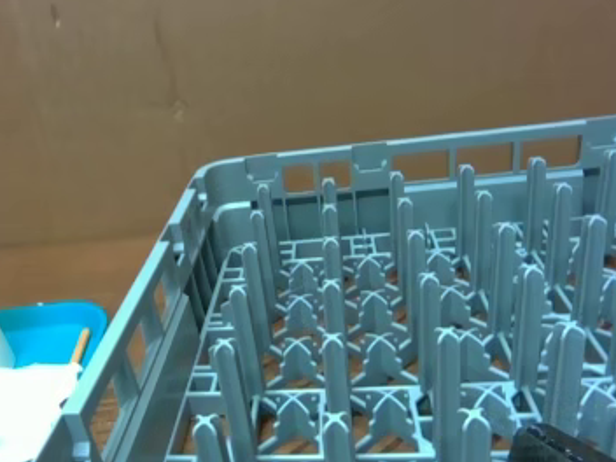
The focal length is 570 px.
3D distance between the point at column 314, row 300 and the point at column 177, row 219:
5.0 inches
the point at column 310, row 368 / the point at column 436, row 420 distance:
4.2 inches
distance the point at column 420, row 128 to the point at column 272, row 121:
5.9 inches
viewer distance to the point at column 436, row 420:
11.3 inches
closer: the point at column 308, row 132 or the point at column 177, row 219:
the point at column 177, row 219
